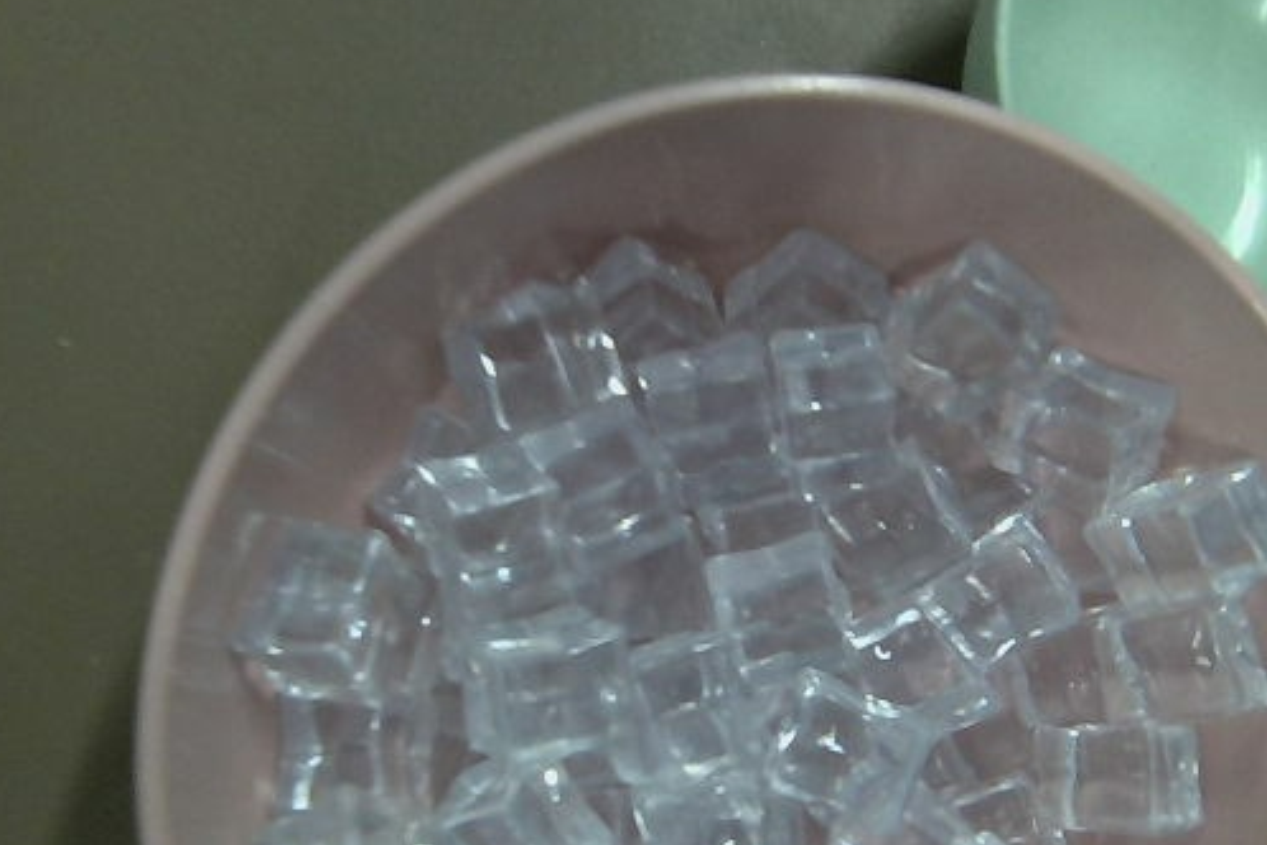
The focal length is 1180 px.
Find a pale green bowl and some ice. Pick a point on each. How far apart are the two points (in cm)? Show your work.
Pale green bowl: at (1237, 49), depth ≈ 28.8 cm
Ice: at (1123, 777), depth ≈ 22.6 cm
Gap in the image plane ≈ 17.3 cm
Depth gap = 28.8 - 22.6 = 6.2 cm
Distance = sqrt(gap in the image plane^2 + depth gap^2) = sqrt(17.3^2 + 6.2^2) = 18.4 cm
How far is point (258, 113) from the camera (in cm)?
25.7
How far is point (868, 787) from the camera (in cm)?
21.3
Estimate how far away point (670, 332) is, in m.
0.215
